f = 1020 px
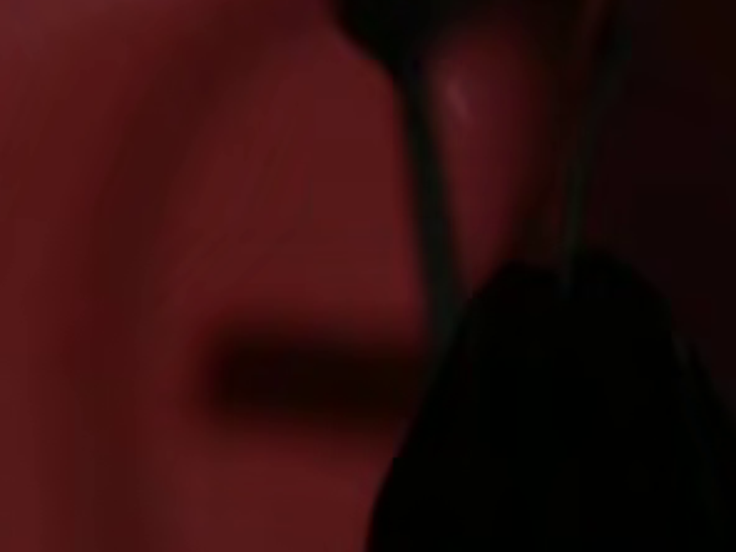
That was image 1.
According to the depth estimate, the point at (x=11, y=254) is 15.5 centimetres from the camera.
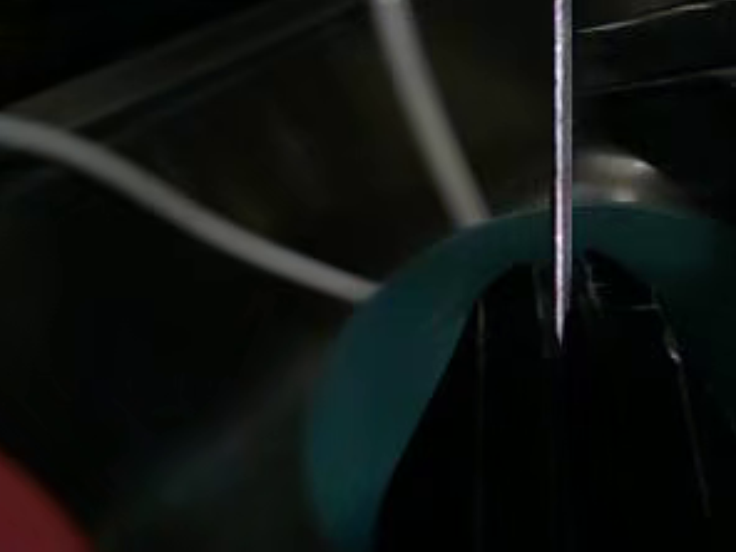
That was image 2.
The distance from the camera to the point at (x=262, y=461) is 47.5 centimetres.
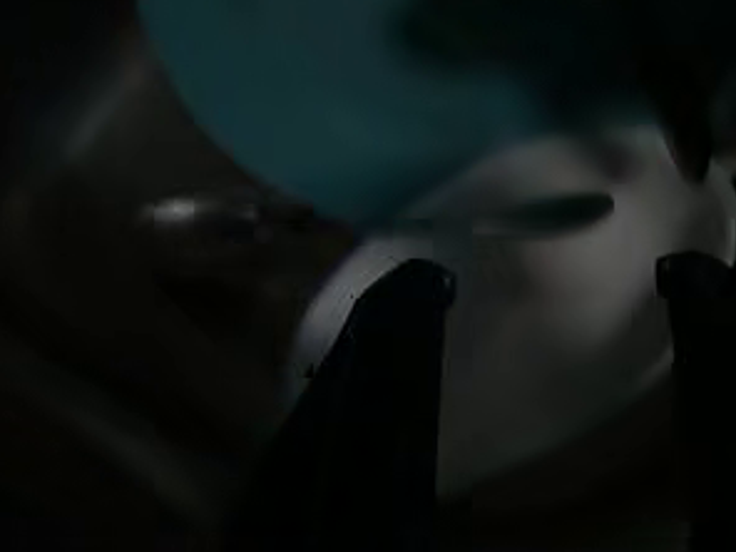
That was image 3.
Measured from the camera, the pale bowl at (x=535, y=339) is 30.1 centimetres away.
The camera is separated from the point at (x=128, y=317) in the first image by 15.3 centimetres.
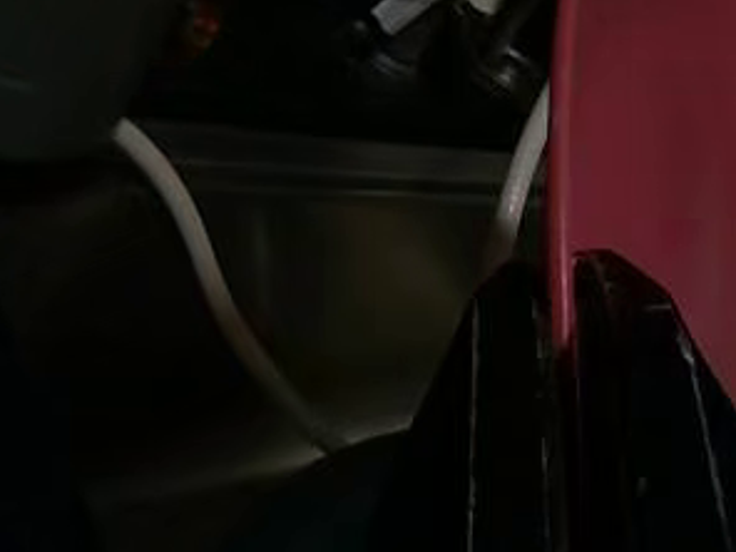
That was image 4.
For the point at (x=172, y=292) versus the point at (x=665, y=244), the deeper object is the point at (x=172, y=292).
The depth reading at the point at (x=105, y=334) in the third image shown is 36.1 centimetres.
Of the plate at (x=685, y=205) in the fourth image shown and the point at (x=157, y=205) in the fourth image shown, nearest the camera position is the plate at (x=685, y=205) in the fourth image shown.
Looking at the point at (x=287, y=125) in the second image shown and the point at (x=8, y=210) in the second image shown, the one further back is the point at (x=287, y=125) in the second image shown.
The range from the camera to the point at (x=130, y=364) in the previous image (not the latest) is 35.3 centimetres.
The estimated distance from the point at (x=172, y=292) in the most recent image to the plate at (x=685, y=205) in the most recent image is 25.6 centimetres.
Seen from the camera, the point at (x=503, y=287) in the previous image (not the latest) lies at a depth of 31.4 centimetres.
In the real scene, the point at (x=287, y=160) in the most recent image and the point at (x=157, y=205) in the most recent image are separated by 8.6 centimetres, point to point.
